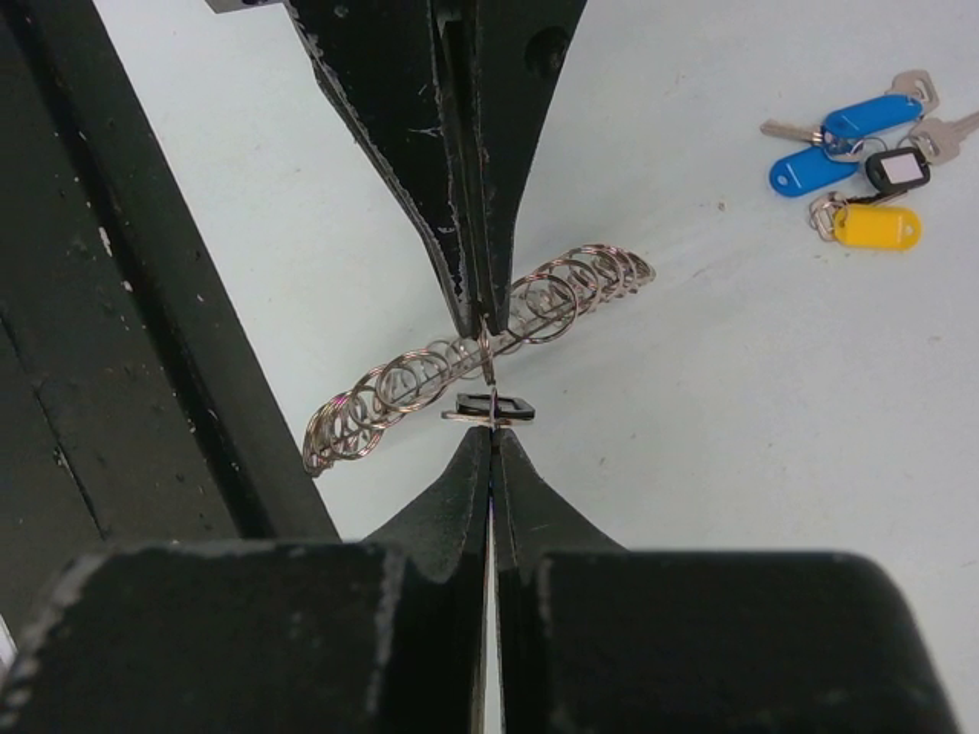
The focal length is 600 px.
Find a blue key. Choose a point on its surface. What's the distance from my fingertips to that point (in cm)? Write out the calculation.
Where the fingertips would meet: at (491, 438), depth: about 14.9 cm
Blue key: at (803, 172), depth: about 30.1 cm
Forward = object depth - fingertip depth = 30.1 - 14.9 = 15.2 cm
Right of the fingertips: about 15.7 cm
Down from the fingertips: about -11.8 cm
Total distance = sqrt(forward^2 + right^2 + down^2) = sqrt(15.2^2 + 15.7^2 + (-11.8)^2) = 24.8 cm
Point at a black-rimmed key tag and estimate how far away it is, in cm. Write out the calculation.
Position in the image: (895, 172)
Edge pixels: (892, 151), (903, 192)
Size in pixels = sqrt((903 - 892)^2 + (192 - 151)^2) = 42 px
Real size: about 2.2 cm
Depth = focal length * real size / size in pixels = 600 * 2.2 / 42 = 31.4 cm
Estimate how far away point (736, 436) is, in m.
0.305
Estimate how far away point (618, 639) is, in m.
0.031
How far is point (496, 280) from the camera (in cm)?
14.1
